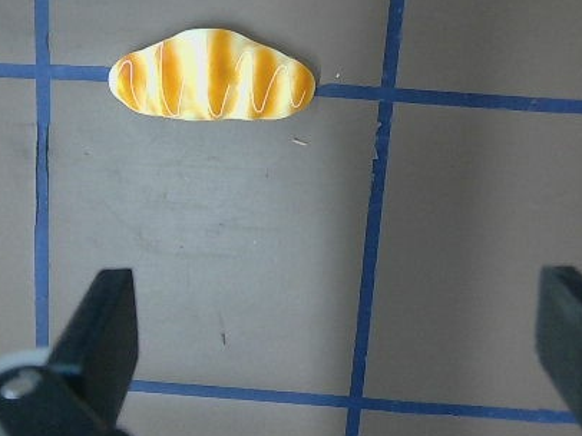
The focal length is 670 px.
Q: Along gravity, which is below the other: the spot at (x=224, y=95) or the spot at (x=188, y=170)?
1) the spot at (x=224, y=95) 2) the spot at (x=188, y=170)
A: 2
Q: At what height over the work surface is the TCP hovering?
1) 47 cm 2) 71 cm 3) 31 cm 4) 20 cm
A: 3
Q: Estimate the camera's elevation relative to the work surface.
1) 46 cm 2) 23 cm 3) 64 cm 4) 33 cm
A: 1
